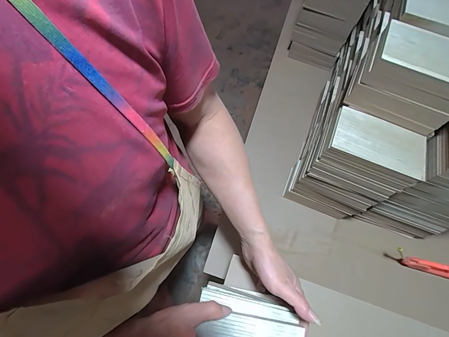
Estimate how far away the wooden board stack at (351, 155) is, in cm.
58.9
